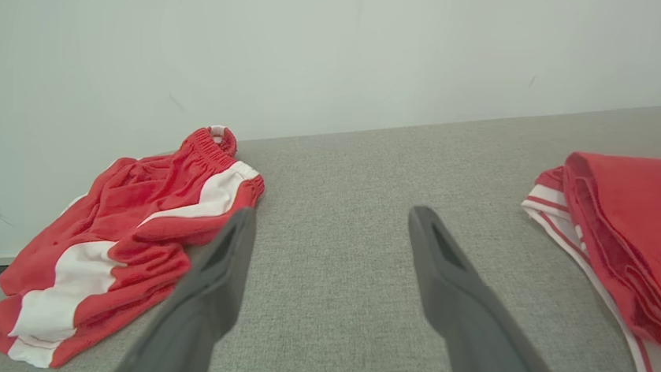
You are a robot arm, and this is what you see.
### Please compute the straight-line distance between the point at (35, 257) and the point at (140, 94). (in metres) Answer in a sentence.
The distance from the point at (35, 257) to the point at (140, 94) is 0.444 metres.

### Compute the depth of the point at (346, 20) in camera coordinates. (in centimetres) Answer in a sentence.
The estimated depth of the point at (346, 20) from the camera is 57.5 centimetres.

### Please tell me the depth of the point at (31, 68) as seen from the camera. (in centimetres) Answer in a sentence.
The point at (31, 68) appears at a camera distance of 61.8 centimetres.

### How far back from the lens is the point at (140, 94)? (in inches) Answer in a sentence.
The camera is separated from the point at (140, 94) by 24.9 inches.

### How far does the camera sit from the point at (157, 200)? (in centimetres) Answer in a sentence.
The z-distance from the camera to the point at (157, 200) is 33.2 centimetres.

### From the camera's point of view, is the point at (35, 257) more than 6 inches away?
Yes.

